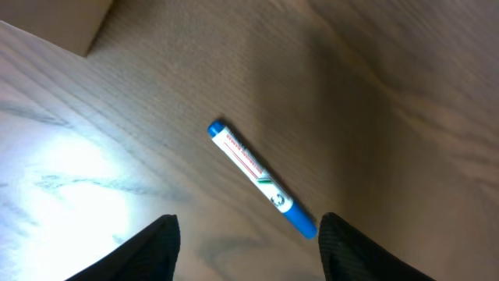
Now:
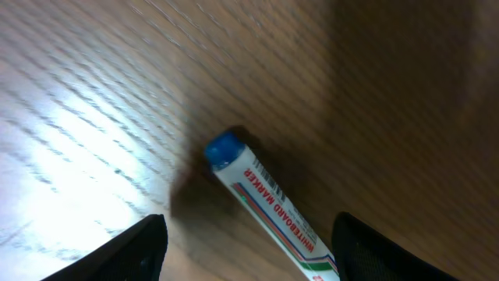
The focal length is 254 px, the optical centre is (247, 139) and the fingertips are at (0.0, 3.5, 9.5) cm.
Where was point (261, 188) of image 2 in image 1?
[234, 143]
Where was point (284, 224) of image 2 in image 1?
[246, 160]
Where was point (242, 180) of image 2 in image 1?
[225, 140]
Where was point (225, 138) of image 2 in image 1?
[215, 123]
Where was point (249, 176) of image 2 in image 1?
[228, 137]
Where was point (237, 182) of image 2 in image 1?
[223, 141]
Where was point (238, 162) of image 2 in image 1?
[222, 132]
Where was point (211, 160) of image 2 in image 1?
[209, 133]
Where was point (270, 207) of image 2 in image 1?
[239, 152]
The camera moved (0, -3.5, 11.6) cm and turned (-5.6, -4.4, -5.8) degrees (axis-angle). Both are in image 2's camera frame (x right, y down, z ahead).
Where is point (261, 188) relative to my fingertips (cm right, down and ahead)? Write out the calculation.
In image 1: (234, 143)
Lens distortion: small
With the camera's turn undone = (234, 143) rotated by (5.6, 4.4, 5.8) degrees = (254, 118)
Parallax in y = 118 - 188 = -70 px
Pixels from centre = 118 - 139 = -21 px
Depth = (focal length · move down - pixels from centre · move ahead) / parallax = (254 · (-3.5) - (-21) · 11.6) / (-70) = (-889 - (-243.6)) / (-70) = -645.4 / (-70) = 9.2 cm
Right of the camera = (x - centre x) · depth / focal length = (261 - 247) · 9.2 / 254 = 0.5 cm
Down from the camera = (y - centre y) · depth / focal length = (188 - 139) · 9.2 / 254 = 1.8 cm
Offset = (right, down, depth) - fingertips = (0.5, 1.8, 9.2) - (0.0, 3.5, 9.5) = (0.5, -1.7, -0.3) cm
Would the fingertips close on that exact spot? maybe
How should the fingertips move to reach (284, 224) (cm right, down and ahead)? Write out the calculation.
In image 1: (246, 160)
Lens distortion: small
With the camera's turn undone = (246, 160) rotated by (5.6, 4.4, 5.8) degrees = (265, 136)
Parallax in y = 136 - 224 = -88 px
Pixels from centre = 136 - 139 = -3 px
Depth = (focal length · move down - pixels from centre · move ahead) / parallax = (254 · (-3.5) - (-3) · 11.6) / (-88) = (-889 - (-34.8)) / (-88) = -854.2 / (-88) = 9.7 cm
Right of the camera = (x - centre x) · depth / focal length = (284 - 247) · 9.7 / 254 = 1.4 cm
Down from the camera = (y - centre y) · depth / focal length = (224 - 139) · 9.7 / 254 = 3.2 cm
Offset = (right, down, depth) - fingertips = (1.4, 3.2, 9.7) - (0.0, 3.5, 9.5) = (1.4, -0.3, 0.2) cm
Would the fingertips close on that exact spot? yes
